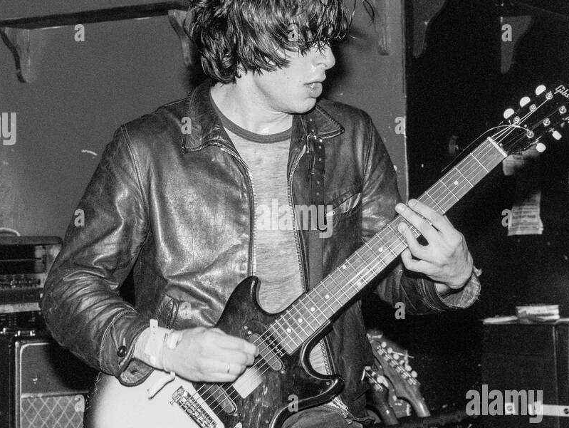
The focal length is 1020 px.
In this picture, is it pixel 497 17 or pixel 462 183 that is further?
pixel 497 17

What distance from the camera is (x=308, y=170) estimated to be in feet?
7.99

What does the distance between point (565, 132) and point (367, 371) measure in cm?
217

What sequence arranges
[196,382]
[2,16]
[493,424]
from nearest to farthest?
[196,382] → [493,424] → [2,16]

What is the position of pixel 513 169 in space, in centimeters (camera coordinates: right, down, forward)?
(97, -19, 432)

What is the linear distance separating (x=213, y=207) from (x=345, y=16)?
0.56m

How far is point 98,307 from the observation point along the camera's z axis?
234 centimetres

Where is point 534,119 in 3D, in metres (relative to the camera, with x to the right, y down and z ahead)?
(0.61, -0.23, 2.49)

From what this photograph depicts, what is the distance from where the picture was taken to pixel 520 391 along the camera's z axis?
3904 mm

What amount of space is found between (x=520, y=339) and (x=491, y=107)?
97cm

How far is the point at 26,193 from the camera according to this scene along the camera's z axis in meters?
4.92

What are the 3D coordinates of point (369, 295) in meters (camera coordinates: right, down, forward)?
(0.35, 0.33, 4.13)

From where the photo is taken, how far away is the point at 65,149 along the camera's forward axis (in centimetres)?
478

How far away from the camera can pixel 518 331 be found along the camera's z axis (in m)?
3.89

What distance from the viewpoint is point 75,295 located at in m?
2.35

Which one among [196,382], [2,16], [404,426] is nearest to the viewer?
[196,382]

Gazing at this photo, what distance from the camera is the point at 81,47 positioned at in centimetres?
471

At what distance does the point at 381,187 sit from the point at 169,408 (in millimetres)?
750

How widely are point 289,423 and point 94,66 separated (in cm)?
277

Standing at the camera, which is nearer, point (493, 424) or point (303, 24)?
point (303, 24)

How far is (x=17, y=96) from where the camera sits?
487 cm
